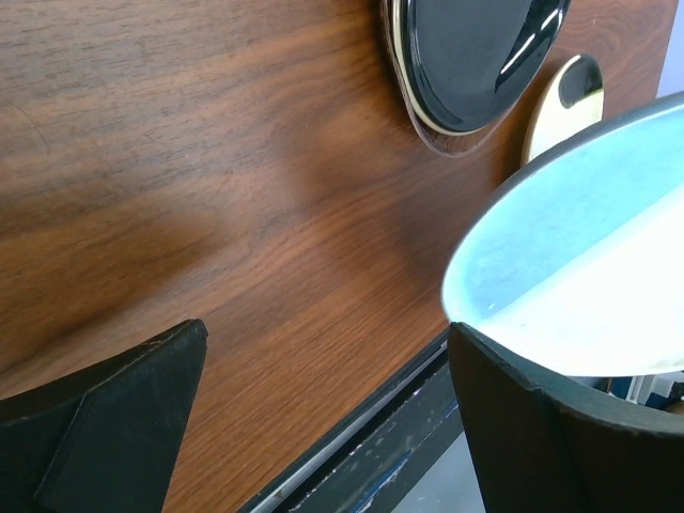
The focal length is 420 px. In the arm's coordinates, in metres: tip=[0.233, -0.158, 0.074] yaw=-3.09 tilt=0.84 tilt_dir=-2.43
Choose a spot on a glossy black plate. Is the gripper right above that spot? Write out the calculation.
Glossy black plate: at (473, 53)
Spot straight below the gripper: (236, 274)
Offset right in the image: about 0.146 m
Offset up in the image: about 0.103 m
Image right, in the arm's axes = (cos(yaw), sin(yaw)) = (cos(-3.09), sin(-3.09)) = (-0.999, -0.052)
Image up, in the arm's axes = (-sin(yaw), cos(yaw)) = (0.052, -0.999)
Move = offset right * image right + offset up * image up = 0.146 * (-0.999, -0.052) + 0.103 * (0.052, -0.999) = (-0.140, -0.110) m
Goal = tip + move = (0.233, -0.158) + (-0.140, -0.110) = (0.093, -0.268) m
Distance to move = sqrt((-0.140)^2 + (-0.110)^2) = 0.178 m
Lined up (within 0.02 m)? 0.178 >= 0.02, so no
